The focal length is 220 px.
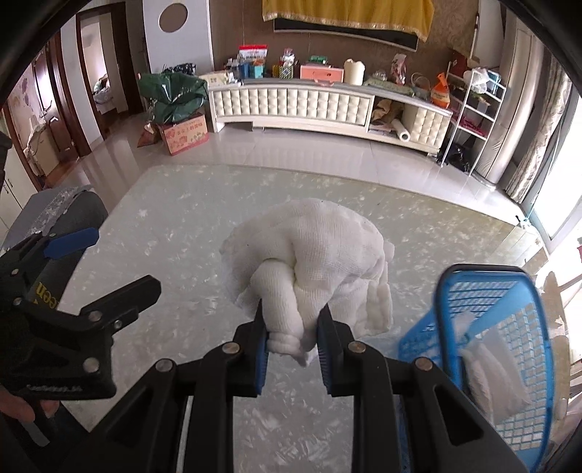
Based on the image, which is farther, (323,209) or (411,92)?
(411,92)

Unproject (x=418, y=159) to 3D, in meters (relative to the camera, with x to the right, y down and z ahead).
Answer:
(0.889, -0.626, 1.294)

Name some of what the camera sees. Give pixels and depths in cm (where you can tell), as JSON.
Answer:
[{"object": "marbled table", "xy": [182, 232], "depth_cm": 35.8}, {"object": "bunched white cloth", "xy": [309, 262], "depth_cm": 10.0}, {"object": "blue mesh basket", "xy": [502, 321]}]

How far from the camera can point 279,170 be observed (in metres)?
0.458

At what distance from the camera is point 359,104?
115.8 centimetres

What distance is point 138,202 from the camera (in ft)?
1.345

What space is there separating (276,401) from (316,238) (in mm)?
214

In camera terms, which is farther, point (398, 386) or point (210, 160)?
point (210, 160)

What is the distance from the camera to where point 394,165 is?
1.228 metres

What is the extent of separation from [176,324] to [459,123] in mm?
1775

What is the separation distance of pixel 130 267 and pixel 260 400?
11.90 inches

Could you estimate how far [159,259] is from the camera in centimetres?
32.4

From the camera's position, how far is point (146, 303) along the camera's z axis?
0.366 feet

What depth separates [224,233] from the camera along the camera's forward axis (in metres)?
0.357

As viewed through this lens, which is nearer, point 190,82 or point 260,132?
point 190,82

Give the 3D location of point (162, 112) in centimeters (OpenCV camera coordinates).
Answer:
(-91.6, -96.5, 116.2)

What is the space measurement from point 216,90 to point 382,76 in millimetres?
1090

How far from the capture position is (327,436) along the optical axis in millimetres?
184
